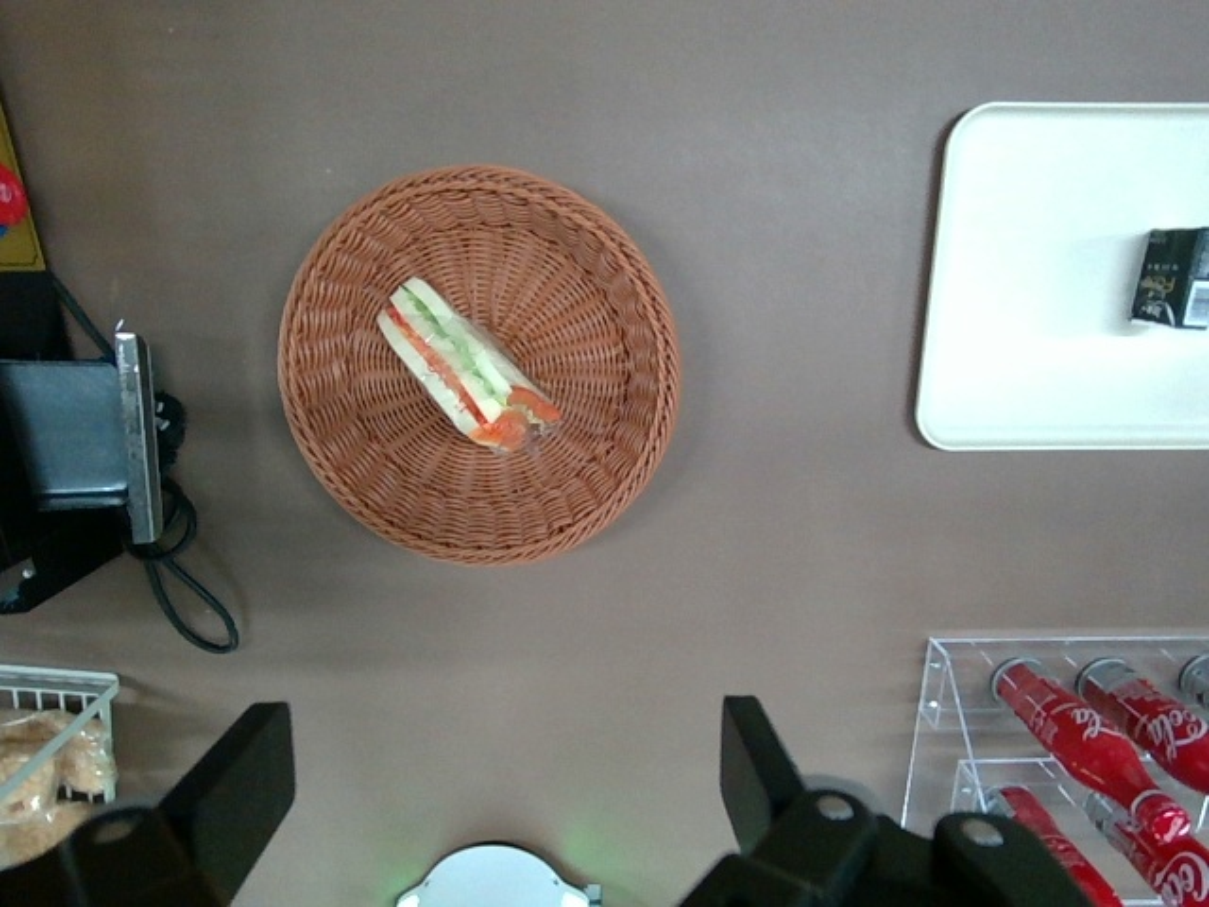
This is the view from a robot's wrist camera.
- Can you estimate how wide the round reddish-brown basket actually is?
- Approx. 29.1 centimetres.
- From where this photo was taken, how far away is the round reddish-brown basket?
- Approx. 57.9 centimetres.
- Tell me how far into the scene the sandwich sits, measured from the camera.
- Approx. 48.4 centimetres.
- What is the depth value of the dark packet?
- Approx. 54.6 centimetres.
